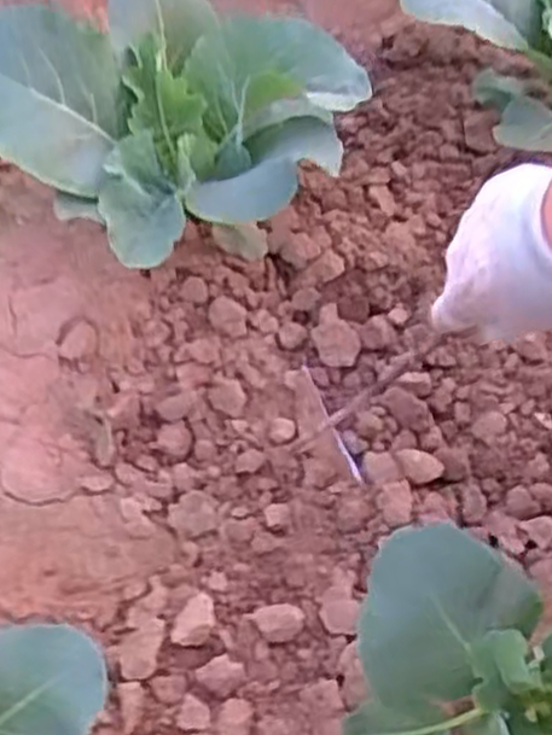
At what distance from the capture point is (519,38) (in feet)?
2.86

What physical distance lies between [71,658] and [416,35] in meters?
0.75

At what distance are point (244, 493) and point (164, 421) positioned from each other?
0.09 metres

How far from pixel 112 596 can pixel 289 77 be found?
0.44 metres

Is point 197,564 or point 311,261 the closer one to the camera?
point 197,564

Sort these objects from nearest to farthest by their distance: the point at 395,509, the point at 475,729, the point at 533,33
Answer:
1. the point at 475,729
2. the point at 395,509
3. the point at 533,33

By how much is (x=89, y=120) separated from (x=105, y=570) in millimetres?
366

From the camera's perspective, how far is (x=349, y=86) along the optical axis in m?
0.76

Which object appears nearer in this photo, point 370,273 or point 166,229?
point 166,229

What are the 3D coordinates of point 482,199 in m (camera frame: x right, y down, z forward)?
(0.111, -0.090, 0.494)

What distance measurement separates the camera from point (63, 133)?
738mm

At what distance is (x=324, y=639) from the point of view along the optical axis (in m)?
0.66

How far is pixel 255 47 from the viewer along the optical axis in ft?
2.59

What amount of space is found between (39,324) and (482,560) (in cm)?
45.3

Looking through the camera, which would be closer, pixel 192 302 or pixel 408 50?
pixel 192 302

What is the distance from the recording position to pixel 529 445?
2.425 feet

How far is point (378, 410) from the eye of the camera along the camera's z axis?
29.57 inches

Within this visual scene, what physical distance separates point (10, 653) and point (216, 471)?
235 millimetres

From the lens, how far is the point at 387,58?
984mm

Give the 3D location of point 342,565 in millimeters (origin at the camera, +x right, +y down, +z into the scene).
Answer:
(49, 147, 689)

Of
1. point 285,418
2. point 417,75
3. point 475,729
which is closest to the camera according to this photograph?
point 475,729

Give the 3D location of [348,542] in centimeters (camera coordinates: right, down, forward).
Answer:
(5.4, 13.1, 69.5)

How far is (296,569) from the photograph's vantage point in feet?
2.27
